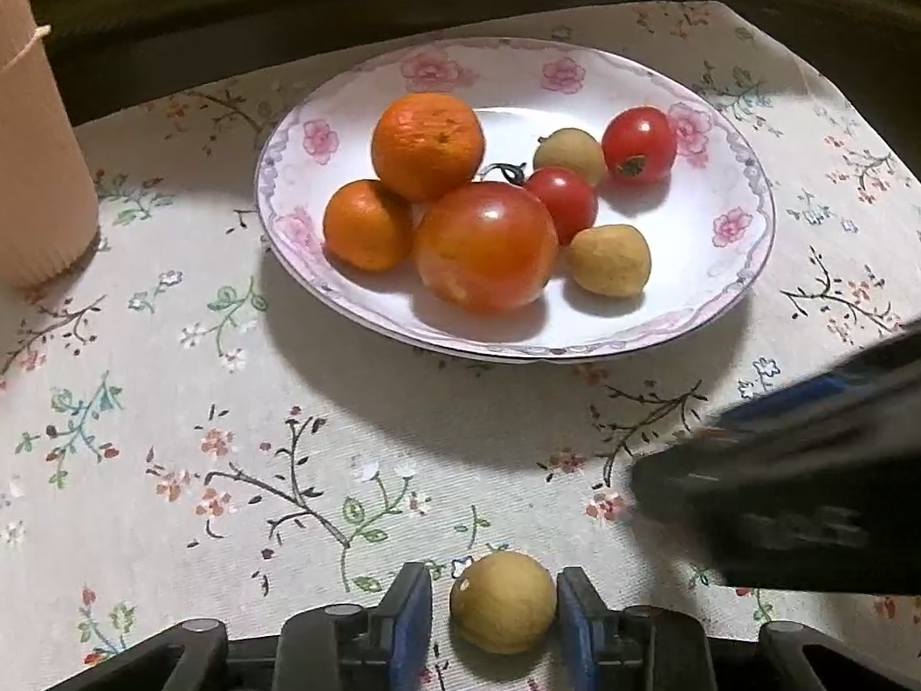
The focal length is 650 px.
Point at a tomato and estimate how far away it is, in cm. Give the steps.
Position in the image: (486, 246)
Opposite edges: (424, 212), (548, 280)
Size in the image = sqrt((548 - 424)^2 + (280 - 212)^2) = 141 px
Physical size ≈ 4.2 cm
Distance from the camera = focal length * physical size / size in the image = 650 * 4.2 / 141 = 19.4 cm
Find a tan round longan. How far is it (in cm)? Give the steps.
Position in the image: (504, 600)
Opposite edges: (503, 550), (503, 655)
Size in the image = 655 - 550 = 105 px
Physical size ≈ 2.6 cm
Distance from the camera = focal length * physical size / size in the image = 650 * 2.6 / 105 = 16.1 cm
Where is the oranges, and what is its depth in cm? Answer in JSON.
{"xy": [428, 144], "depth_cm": 17.8}
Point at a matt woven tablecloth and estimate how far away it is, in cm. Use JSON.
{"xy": [65, 454], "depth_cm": 17.7}
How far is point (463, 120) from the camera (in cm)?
18.4
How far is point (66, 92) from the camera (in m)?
0.219
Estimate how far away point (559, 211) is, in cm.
20.4
